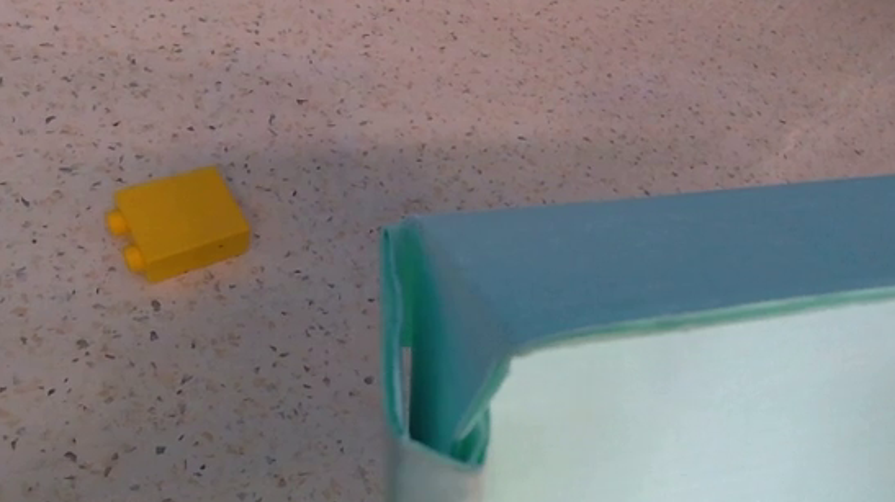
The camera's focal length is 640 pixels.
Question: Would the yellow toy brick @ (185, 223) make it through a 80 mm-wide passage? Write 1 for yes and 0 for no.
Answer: 1

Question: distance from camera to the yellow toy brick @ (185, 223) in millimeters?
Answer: Roughly 225 mm

